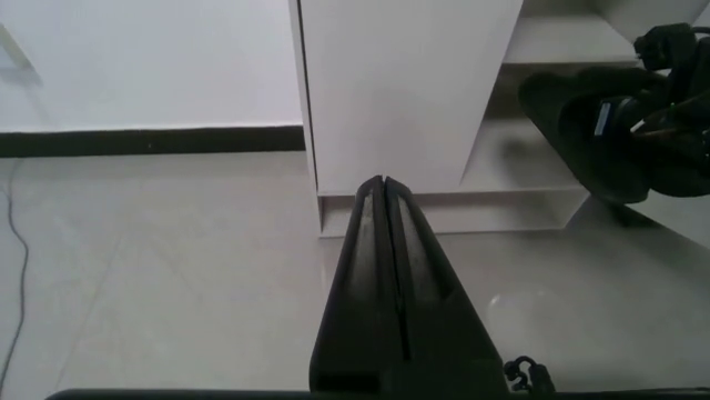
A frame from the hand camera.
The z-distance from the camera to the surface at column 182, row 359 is 521 mm.
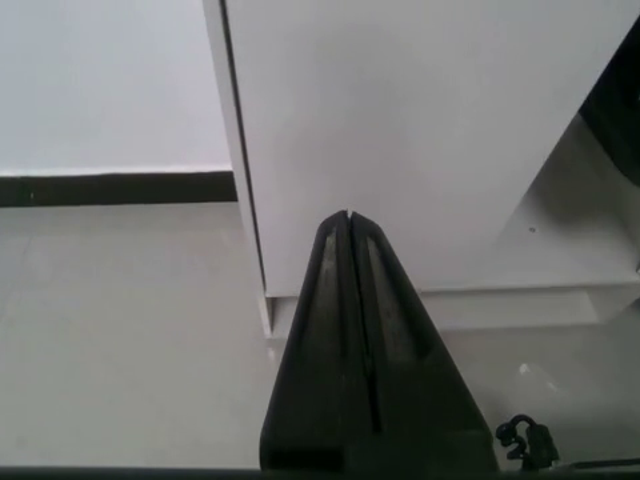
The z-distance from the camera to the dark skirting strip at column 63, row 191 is 613 mm.
